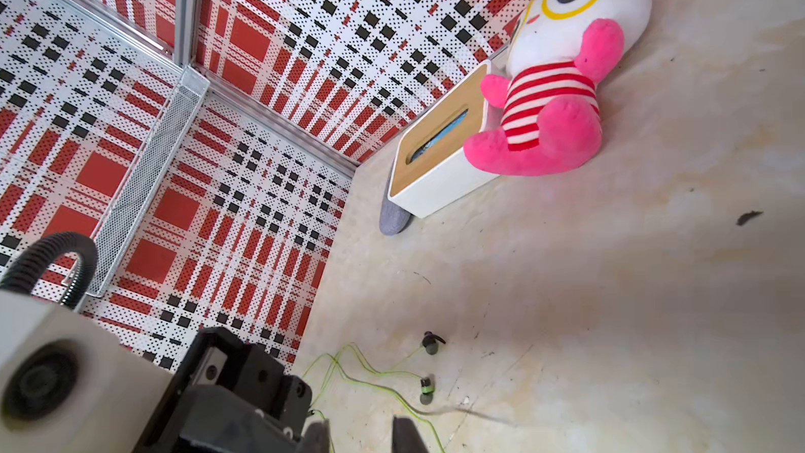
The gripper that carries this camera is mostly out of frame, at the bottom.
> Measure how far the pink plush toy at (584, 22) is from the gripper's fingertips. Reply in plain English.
The distance separating the pink plush toy at (584, 22) from the fingertips is 0.349 meters.
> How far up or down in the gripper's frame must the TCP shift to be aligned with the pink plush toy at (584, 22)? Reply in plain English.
For the arm to point straight at the pink plush toy at (584, 22), its up/down shift in the gripper's own frame is 0.123 meters up.
